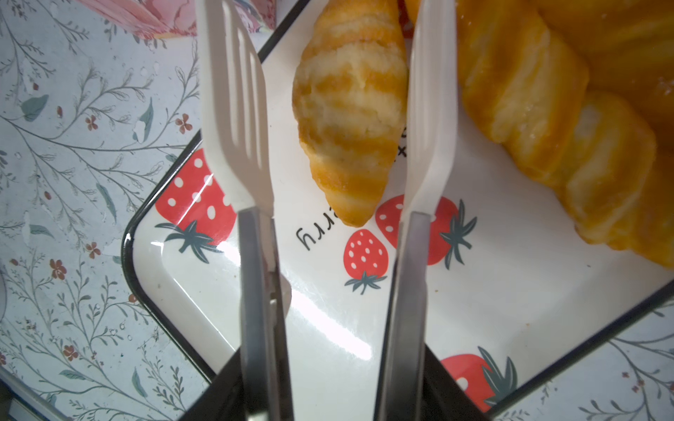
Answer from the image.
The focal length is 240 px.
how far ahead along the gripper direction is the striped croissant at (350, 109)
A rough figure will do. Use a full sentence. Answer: Counting only the direction the gripper points, the striped croissant at (350, 109) is ahead of the jaw tips by 0.06 m.
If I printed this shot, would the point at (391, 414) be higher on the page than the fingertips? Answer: No.
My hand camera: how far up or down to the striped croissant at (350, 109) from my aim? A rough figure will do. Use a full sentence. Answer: On the wrist cam picture, the striped croissant at (350, 109) is away from where the fingers aim, vertically, by 0.08 m up.
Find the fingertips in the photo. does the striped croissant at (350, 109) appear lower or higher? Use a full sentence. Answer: The striped croissant at (350, 109) is higher in the photo.
